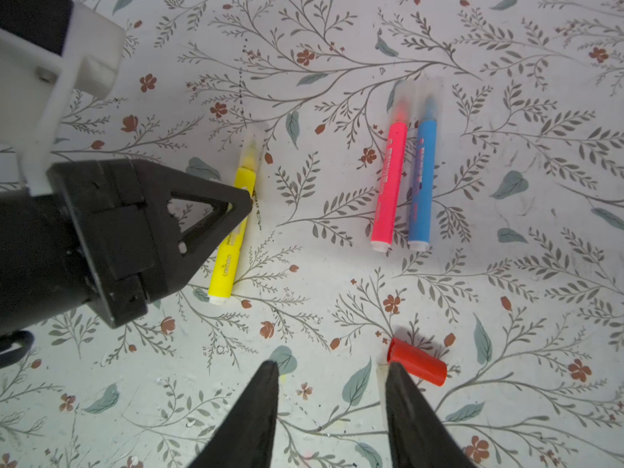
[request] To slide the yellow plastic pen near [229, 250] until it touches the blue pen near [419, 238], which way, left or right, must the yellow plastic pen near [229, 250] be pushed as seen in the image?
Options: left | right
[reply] right
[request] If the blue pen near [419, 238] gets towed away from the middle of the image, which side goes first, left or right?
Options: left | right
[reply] right
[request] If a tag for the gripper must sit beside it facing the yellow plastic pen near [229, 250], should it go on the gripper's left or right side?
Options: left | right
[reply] left
